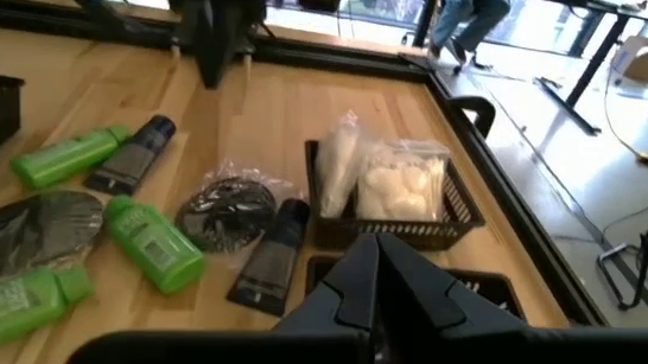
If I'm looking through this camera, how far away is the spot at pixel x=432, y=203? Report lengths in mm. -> Roughly 359 mm.
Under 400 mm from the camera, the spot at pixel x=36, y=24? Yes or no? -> No.
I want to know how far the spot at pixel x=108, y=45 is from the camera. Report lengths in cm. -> Roughly 59.0 cm.
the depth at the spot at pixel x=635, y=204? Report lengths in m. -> Roughly 1.991 m.
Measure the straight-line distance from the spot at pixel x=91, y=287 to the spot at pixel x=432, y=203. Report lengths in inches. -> Roughly 11.1 in.
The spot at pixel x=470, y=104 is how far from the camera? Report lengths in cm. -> Roughly 58.3 cm.
